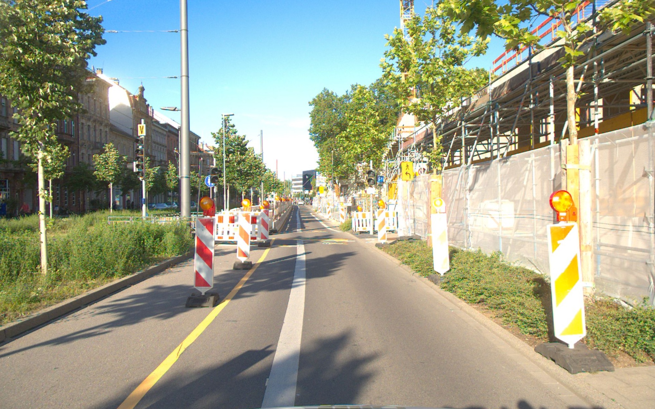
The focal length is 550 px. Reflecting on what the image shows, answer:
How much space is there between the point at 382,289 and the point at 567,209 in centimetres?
363

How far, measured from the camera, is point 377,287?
10.1 m

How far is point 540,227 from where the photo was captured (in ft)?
30.9

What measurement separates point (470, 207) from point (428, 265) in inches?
116

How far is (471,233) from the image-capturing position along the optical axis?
13452 mm

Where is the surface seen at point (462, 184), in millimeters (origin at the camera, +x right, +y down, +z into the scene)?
(3304, -412, 14047)

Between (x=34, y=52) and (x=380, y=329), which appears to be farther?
(x=34, y=52)

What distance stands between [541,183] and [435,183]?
6595 millimetres

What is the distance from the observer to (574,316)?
5260 millimetres

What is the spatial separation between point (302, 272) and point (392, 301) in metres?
3.88

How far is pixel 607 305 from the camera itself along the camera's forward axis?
21.5ft

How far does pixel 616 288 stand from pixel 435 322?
245 cm

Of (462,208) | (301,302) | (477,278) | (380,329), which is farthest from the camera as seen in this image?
(462,208)

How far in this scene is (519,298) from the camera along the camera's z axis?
24.7 feet

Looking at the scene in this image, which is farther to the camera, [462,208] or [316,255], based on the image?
[316,255]

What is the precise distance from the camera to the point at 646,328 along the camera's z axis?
5.43 metres

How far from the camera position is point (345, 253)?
1697 cm

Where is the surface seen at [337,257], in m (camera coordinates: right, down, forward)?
(0.14, 1.53, 15.63)

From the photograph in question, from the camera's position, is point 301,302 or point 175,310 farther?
point 301,302

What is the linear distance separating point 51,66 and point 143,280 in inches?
162

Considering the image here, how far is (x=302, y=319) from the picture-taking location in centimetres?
725

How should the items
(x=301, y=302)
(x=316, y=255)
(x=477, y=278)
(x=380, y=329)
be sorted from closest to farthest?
(x=380, y=329), (x=301, y=302), (x=477, y=278), (x=316, y=255)

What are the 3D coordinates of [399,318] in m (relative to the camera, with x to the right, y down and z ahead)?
(0.90, 1.50, 7.39)
